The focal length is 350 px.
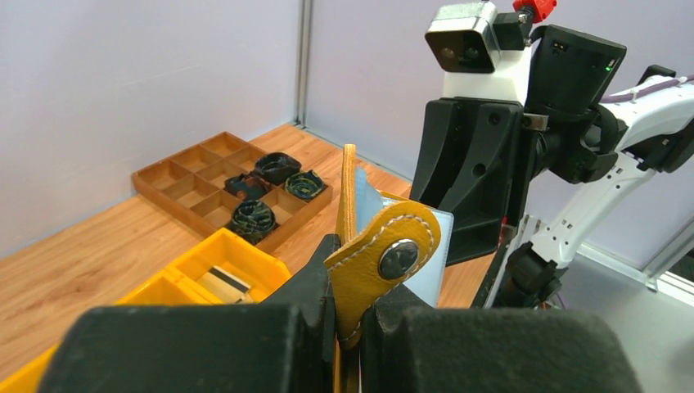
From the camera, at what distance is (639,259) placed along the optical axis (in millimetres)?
806

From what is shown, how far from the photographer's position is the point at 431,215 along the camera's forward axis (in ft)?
0.254

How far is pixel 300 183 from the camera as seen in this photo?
0.793 metres

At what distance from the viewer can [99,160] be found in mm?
675

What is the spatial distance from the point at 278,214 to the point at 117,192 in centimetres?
33.8

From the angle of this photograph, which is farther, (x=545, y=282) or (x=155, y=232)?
(x=155, y=232)

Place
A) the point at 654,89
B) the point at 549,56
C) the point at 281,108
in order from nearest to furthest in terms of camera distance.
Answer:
the point at 549,56
the point at 654,89
the point at 281,108

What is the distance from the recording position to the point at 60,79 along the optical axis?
0.567 metres

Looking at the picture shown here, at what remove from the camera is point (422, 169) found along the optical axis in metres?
0.242

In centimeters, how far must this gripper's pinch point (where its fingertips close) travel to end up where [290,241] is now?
59.6

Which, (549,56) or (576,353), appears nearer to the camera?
(576,353)

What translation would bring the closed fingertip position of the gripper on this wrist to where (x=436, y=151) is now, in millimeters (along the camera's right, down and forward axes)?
(57, -52, 91)

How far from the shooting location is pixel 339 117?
1.090 m

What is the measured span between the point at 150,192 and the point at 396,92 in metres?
0.645

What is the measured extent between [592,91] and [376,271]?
0.865ft

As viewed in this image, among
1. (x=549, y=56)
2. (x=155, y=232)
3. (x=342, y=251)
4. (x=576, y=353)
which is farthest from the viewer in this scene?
(x=155, y=232)

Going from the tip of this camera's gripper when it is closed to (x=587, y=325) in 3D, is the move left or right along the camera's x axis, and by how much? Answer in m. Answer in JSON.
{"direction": "right", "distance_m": 0.023}

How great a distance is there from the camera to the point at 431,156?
241 mm

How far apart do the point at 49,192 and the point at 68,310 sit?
0.734 feet

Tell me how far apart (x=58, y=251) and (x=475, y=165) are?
0.738 m

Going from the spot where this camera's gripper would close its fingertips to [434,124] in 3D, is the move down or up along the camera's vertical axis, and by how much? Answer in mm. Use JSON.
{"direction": "up", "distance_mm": 70}

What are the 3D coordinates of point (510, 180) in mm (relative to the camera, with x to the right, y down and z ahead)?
(102, -13, 228)

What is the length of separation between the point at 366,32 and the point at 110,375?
0.991 meters

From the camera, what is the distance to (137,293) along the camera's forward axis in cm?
50.5

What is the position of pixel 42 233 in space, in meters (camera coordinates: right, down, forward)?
(-0.573, 0.062, 0.644)

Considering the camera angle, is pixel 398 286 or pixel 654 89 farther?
pixel 654 89

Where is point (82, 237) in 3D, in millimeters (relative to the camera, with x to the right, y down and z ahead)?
(-510, 71, 657)
